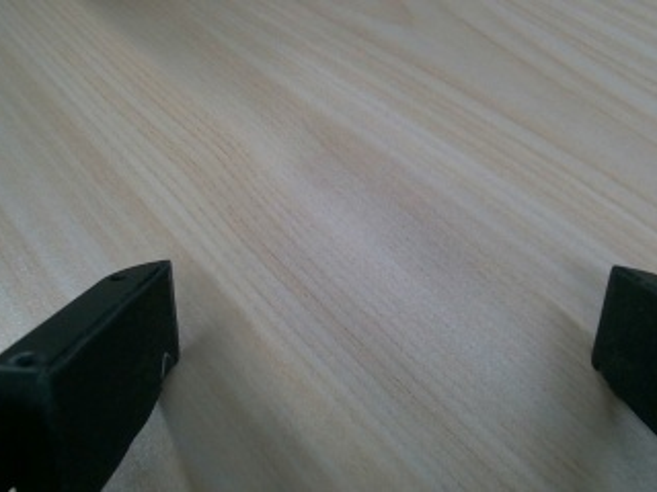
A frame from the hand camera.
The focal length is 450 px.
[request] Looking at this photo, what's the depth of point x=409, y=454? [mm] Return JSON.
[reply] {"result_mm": 88}
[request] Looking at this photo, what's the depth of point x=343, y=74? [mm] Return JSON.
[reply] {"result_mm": 137}
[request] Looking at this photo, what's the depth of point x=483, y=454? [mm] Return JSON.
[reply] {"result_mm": 87}
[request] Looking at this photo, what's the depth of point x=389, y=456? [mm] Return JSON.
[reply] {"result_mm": 88}
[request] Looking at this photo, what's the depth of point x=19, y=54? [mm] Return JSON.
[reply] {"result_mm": 145}
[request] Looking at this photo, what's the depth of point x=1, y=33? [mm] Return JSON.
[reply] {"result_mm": 150}
